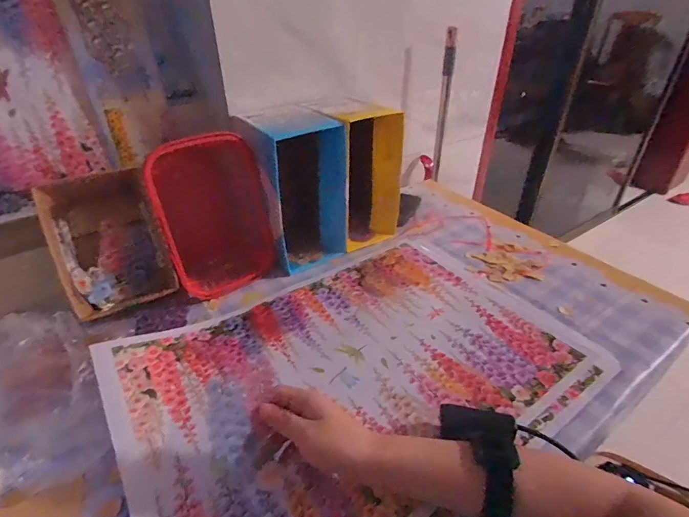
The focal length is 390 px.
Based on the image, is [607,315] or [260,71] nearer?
[607,315]

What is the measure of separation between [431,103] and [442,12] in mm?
184

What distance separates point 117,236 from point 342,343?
348 millimetres

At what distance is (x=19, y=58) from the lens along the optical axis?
0.519 metres

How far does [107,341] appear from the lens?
1.492 ft

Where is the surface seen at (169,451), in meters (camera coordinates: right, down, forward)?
(-0.171, 0.188, 0.380)

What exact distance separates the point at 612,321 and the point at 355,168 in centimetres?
45.1

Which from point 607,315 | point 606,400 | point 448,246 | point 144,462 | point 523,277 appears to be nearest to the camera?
point 144,462

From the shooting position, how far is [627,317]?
54.5 centimetres

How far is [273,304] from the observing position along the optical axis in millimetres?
532

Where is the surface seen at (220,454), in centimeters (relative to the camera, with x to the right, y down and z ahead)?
(-10.3, 16.4, 32.6)

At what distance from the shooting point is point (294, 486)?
1.165 ft

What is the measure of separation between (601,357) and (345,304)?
0.330 m

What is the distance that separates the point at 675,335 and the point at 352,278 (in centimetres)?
44.1

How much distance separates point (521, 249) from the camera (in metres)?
0.682

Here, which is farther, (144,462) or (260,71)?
(260,71)

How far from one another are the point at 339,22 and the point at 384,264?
42.3 cm

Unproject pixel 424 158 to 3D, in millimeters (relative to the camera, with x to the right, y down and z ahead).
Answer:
(216, -268, 1051)

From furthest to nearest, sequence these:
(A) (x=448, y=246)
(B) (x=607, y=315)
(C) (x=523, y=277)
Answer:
(A) (x=448, y=246) → (C) (x=523, y=277) → (B) (x=607, y=315)

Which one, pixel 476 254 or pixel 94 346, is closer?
pixel 94 346

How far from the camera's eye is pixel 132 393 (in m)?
0.417

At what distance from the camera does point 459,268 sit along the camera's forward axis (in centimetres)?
63.4

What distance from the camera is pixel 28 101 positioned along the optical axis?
1.760 feet
